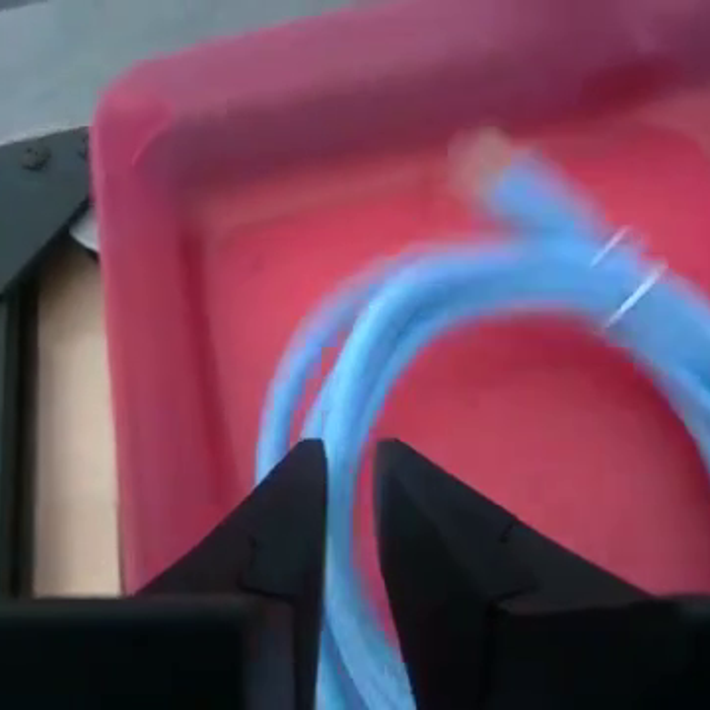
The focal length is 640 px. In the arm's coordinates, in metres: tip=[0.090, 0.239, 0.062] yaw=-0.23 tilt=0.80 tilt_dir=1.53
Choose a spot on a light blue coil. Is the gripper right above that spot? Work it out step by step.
Light blue coil: at (342, 604)
Going straight down, the gripper lands at: (382, 537)
Error right in the picture ≈ -0.007 m
Error up in the picture ≈ -0.020 m
Picture right, in the arm's axes = (cos(yaw), sin(yaw)) = (cos(-0.23), sin(-0.23)) = (0.974, -0.228)
Picture up, in the arm's axes = (-sin(yaw), cos(yaw)) = (0.228, 0.974)
Move = error right * picture right + error up * picture up = -0.007 * (0.974, -0.228) + (-0.020) * (0.228, 0.974) = (-0.011, -0.018) m
New position = tip + move = (0.090, 0.239) + (-0.011, -0.018) = (0.079, 0.221) m
Length of the move = sqrt((-0.011)^2 + (-0.018)^2) = 0.021 m
Lined up (within 0.02 m)? 0.021 >= 0.02, so no
